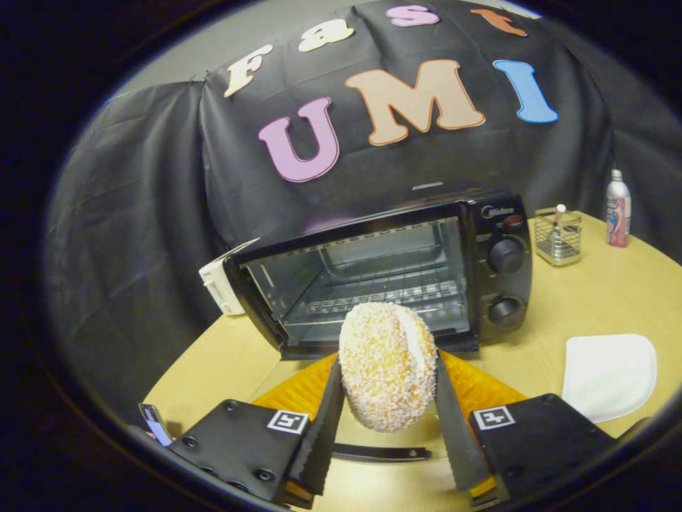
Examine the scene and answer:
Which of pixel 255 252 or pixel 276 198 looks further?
pixel 276 198

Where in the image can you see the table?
[612,299]

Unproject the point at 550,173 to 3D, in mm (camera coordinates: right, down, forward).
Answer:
(600, -305, 436)

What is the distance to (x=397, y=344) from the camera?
10.8 centimetres

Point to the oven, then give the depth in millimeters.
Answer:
(385, 274), 435 millimeters

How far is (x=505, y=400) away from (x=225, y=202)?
1.025 meters

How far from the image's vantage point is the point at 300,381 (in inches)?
4.01

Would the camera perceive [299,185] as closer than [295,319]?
No

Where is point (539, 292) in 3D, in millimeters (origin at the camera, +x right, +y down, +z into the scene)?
(305, 64, 261)

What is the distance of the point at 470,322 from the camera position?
223 mm

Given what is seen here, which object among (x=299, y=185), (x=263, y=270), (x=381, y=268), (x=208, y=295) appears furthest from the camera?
(x=208, y=295)

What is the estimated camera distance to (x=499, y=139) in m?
0.462

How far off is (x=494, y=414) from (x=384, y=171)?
675 mm

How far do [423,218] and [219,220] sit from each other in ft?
3.100

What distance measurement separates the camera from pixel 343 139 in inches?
24.19

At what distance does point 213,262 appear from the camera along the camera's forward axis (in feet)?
1.742

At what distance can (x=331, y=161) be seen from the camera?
663 millimetres

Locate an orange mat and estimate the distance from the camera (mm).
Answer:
(477,380), 82 mm

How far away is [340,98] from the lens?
55.1 centimetres

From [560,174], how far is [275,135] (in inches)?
37.03
